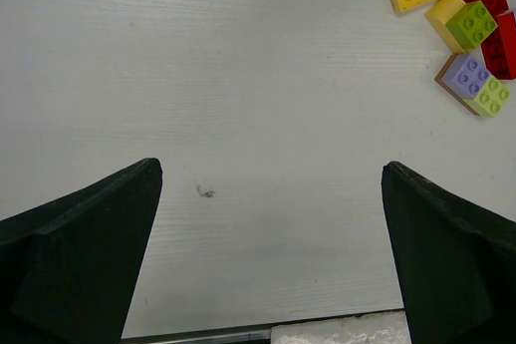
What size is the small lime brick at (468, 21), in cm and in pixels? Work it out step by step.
Actual size ≈ 3.5 cm
Opposite edges: (459, 10), (484, 39)
Size in the image = sqrt((484 - 459)^2 + (39 - 10)^2) = 38 px
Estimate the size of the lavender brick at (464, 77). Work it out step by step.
Actual size ≈ 3.6 cm
Opposite edges: (454, 92), (477, 60)
Size in the image = sqrt((477 - 454)^2 + (92 - 60)^2) = 39 px
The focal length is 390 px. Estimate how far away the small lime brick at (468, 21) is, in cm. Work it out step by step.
Distance = focal length * actual size / size in the image = 390 * 3.5 / 38 = 35.9 cm
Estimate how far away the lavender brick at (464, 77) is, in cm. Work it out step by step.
Distance = focal length * actual size / size in the image = 390 * 3.6 / 39 = 36.0 cm
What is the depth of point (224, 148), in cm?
35.5
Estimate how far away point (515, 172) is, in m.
0.427
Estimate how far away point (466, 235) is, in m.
0.080
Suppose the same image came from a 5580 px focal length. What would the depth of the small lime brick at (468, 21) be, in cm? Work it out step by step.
Distance = focal length * actual size / size in the image = 5580 * 3.5 / 38 = 513.9 cm
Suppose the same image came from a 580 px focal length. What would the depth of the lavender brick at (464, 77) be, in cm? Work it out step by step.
Distance = focal length * actual size / size in the image = 580 * 3.6 / 39 = 53.5 cm
